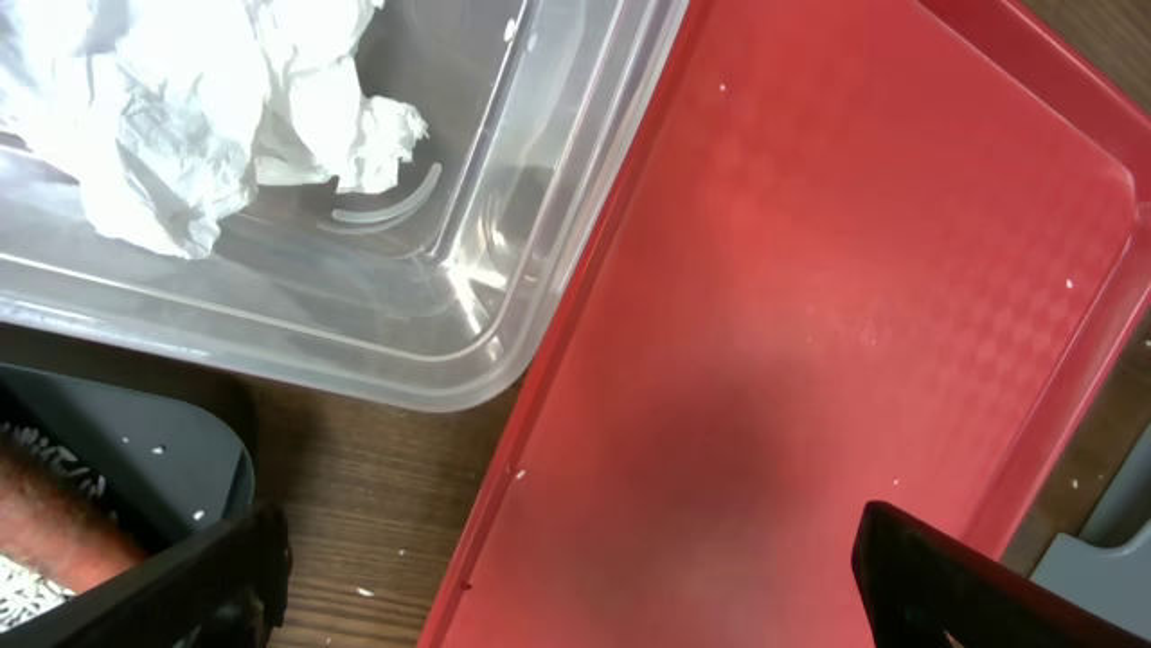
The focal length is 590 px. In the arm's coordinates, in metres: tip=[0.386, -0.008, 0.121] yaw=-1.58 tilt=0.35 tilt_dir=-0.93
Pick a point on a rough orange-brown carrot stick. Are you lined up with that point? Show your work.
Rough orange-brown carrot stick: at (62, 540)
Going straight down, the gripper lands at: (474, 331)
Gap right in the picture ~ -0.132 m
Gap up in the picture ~ -0.057 m
Picture right, in the arm's axes = (cos(yaw), sin(yaw)) = (cos(-1.58), sin(-1.58)) = (-0.009, -1.000)
Picture up, in the arm's axes = (-sin(yaw), cos(yaw)) = (1.000, -0.009)
Move = gap right * picture right + gap up * picture up = -0.132 * (-0.009, -1.000) + (-0.057) * (1.000, -0.009) = (-0.056, 0.133) m
New position = tip + move = (0.386, -0.008) + (-0.056, 0.133) = (0.330, 0.125) m
Length of the move = sqrt((-0.056)**2 + 0.133**2) = 0.144 m
Lined up (within 0.02 m)? 0.144 >= 0.02, so no
